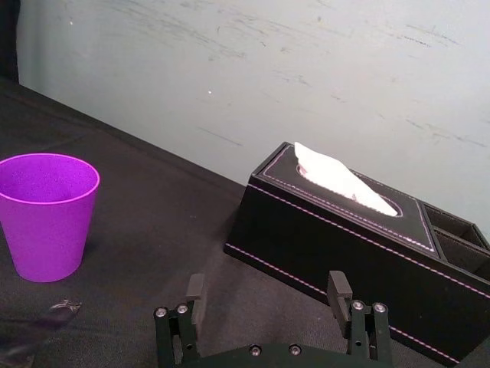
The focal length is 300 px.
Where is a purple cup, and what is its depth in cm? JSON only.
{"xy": [47, 215], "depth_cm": 18.5}
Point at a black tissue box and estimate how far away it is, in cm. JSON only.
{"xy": [337, 231], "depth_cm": 26.0}
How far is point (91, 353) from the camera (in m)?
0.194
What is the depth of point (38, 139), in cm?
38.4
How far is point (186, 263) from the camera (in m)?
0.285
